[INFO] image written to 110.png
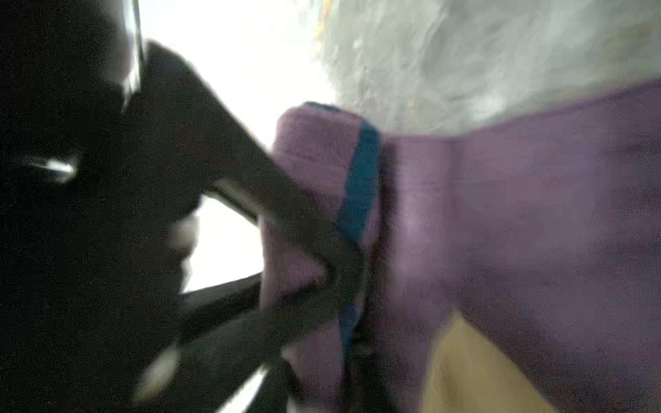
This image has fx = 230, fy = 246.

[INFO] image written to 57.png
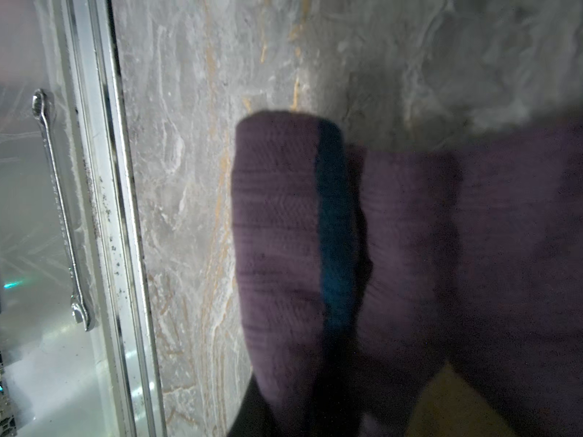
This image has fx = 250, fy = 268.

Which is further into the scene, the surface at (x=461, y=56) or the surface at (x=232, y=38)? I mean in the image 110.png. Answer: Given the surface at (x=461, y=56) and the surface at (x=232, y=38), the farther one from the lens is the surface at (x=232, y=38).
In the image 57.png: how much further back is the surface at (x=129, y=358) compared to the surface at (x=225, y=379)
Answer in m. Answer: The extra depth of the surface at (x=129, y=358) over the surface at (x=225, y=379) is 0.052 meters.
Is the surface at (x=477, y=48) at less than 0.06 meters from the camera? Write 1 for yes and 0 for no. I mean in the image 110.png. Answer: 0
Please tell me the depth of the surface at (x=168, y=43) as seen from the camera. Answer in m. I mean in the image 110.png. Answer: Looking through the camera, the surface at (x=168, y=43) is about 0.141 meters away.
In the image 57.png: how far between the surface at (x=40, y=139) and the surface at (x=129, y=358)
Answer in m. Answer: The surface at (x=40, y=139) and the surface at (x=129, y=358) are 0.191 meters apart.
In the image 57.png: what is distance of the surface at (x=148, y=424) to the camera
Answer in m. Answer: The distance from the camera to the surface at (x=148, y=424) is 0.185 meters.
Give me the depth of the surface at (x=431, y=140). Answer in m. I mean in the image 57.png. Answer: The range from the camera to the surface at (x=431, y=140) is 0.071 meters.
